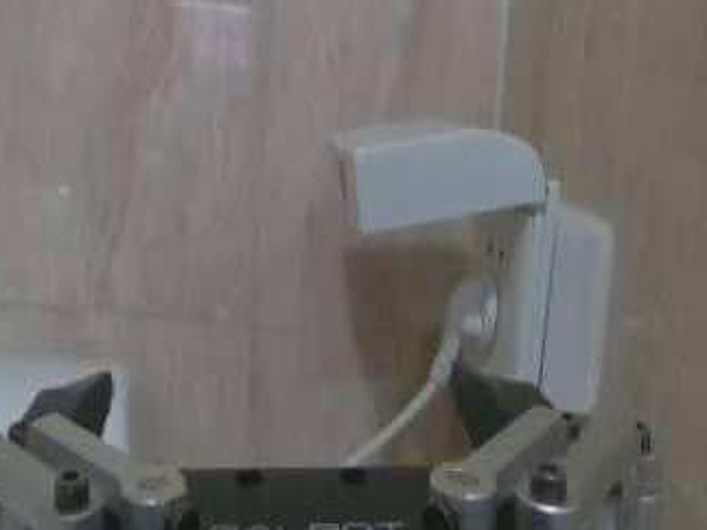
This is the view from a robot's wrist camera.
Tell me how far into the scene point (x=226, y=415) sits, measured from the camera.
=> The camera is 531 millimetres from point (x=226, y=415).
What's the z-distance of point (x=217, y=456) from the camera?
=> About 531 millimetres.
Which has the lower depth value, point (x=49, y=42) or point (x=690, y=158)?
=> Looks like point (x=690, y=158).
